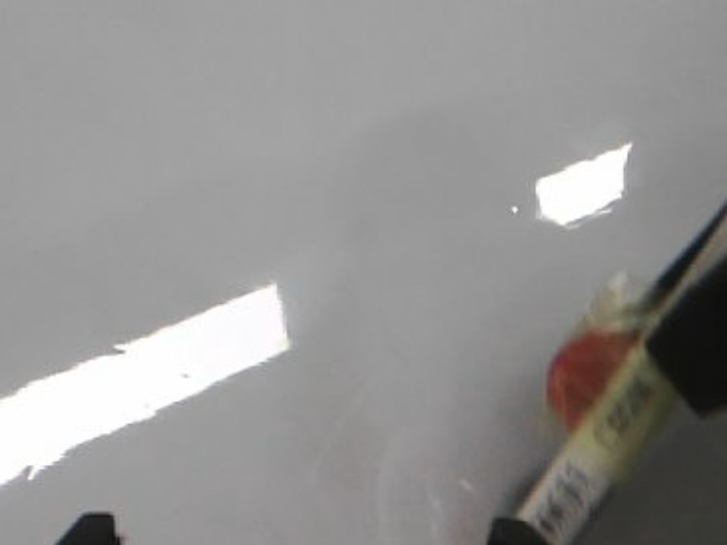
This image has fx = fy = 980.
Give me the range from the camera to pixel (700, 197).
approximately 37.0 centimetres

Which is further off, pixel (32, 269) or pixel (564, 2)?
pixel (564, 2)

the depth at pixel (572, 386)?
approximately 26.1 centimetres

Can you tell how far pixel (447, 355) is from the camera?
approximately 28.5 centimetres

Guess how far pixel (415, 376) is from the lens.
approximately 27.6 centimetres

